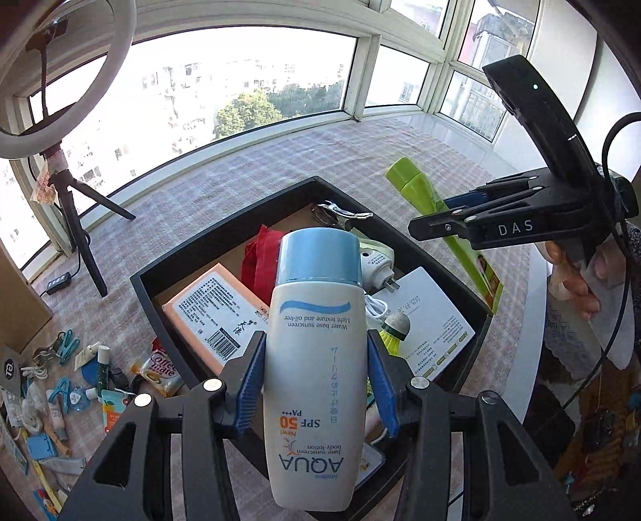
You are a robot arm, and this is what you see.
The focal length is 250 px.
the surface at (x=436, y=146) → the surface at (x=174, y=170) length (millimeters):
835
lens-to-surface at (x=394, y=359) distance (millimeters):
91
more remote of the surface at (x=135, y=190) and the surface at (x=385, y=77):
surface at (x=385, y=77)
the surface at (x=246, y=406) distance from lens (millimeters):
75
range to the surface at (x=440, y=336) (millimeters):
257
